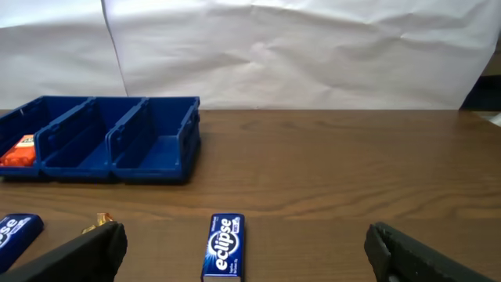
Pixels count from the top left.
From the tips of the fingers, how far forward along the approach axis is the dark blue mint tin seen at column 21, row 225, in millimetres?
128 mm
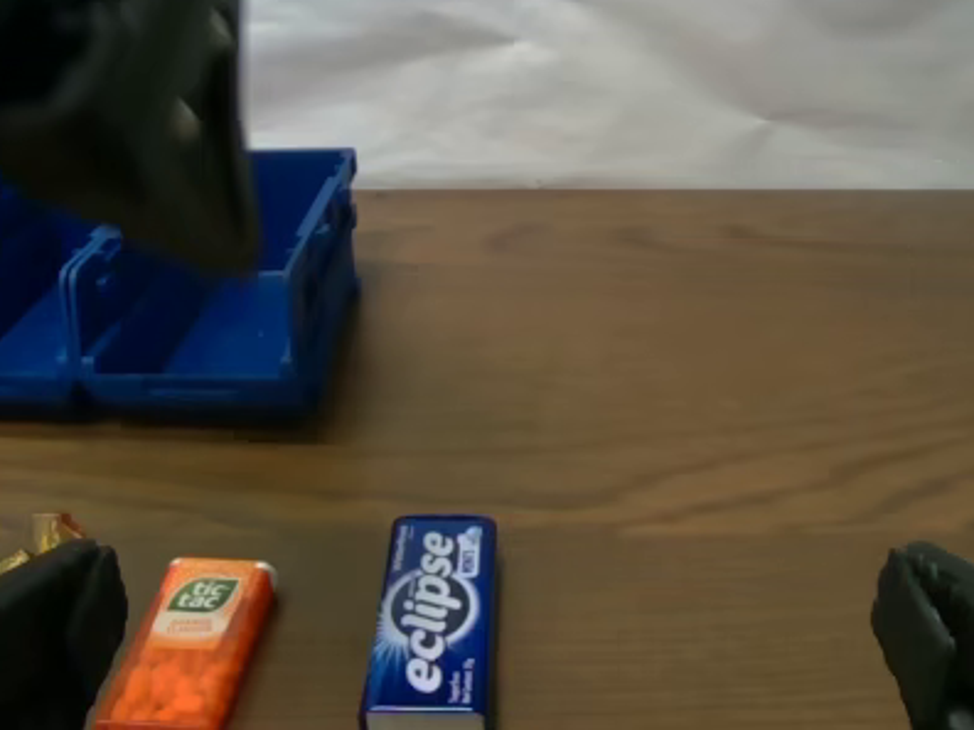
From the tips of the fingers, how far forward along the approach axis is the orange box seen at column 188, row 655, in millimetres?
97 mm
